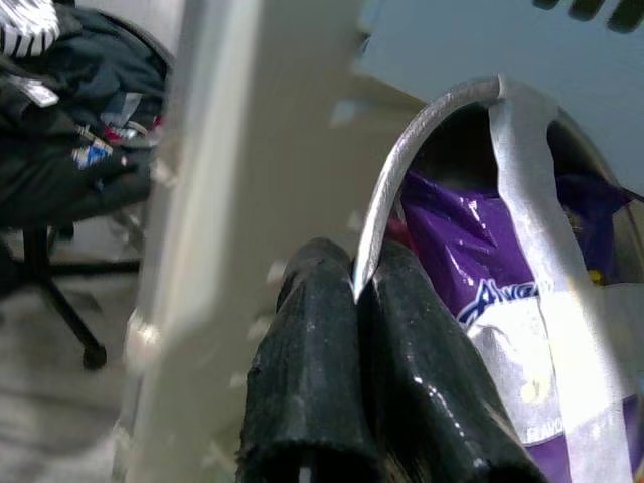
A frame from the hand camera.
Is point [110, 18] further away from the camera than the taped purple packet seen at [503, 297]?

yes

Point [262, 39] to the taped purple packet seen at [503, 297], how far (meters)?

About 0.142 meters.

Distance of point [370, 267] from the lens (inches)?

It's about 3.2 inches away.

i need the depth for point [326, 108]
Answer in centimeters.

I'd estimate 23.0 centimeters.

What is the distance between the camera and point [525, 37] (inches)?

6.3 inches, roughly.

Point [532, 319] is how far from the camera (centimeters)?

It's about 11.2 centimeters away.

